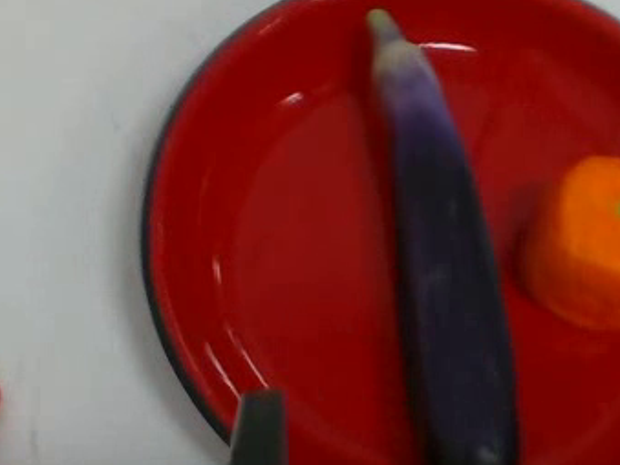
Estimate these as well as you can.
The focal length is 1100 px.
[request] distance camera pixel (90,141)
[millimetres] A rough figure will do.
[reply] About 469 mm from the camera.
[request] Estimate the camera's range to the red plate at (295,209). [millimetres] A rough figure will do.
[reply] Maybe 457 mm.
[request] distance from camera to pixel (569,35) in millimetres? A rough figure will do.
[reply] About 472 mm from the camera.
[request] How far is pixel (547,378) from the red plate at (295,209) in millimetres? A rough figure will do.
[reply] Close to 123 mm.
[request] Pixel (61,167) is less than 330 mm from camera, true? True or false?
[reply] false
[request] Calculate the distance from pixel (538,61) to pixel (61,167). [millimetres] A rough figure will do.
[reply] Roughly 208 mm.
